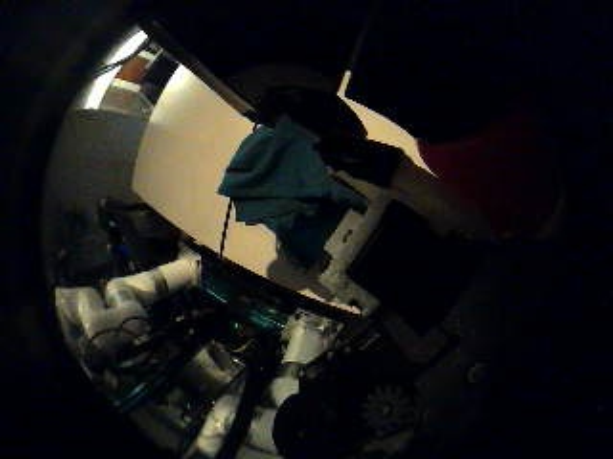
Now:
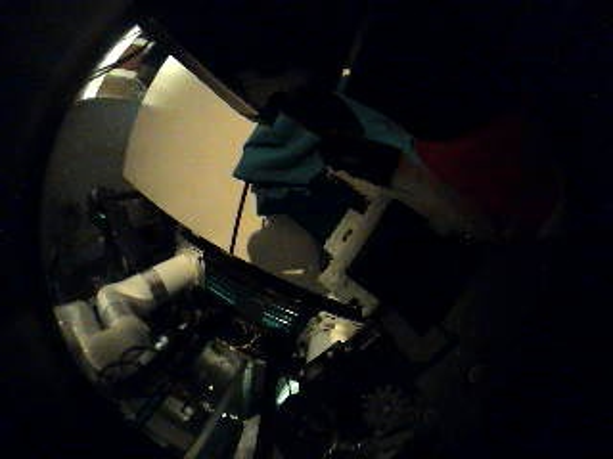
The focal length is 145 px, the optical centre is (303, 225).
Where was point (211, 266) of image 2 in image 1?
[207, 269]
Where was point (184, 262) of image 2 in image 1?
[184, 265]
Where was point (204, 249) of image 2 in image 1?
[201, 253]
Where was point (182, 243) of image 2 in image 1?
[183, 249]
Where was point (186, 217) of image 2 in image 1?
[188, 225]
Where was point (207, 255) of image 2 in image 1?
[204, 258]
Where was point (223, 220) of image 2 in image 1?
[216, 228]
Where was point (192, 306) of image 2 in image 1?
[190, 307]
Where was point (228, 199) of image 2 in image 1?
[220, 211]
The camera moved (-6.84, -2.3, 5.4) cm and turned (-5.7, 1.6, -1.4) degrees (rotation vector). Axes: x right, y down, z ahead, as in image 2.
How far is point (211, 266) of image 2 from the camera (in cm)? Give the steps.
Same point in image 1: (207, 269)
Lens distortion: too large to triangulate
Estimated depth ≈ 36.7 cm
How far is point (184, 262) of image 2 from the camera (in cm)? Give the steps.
Same point in image 1: (184, 265)
Lens distortion: too large to triangulate
Estimated depth ≈ 33.9 cm
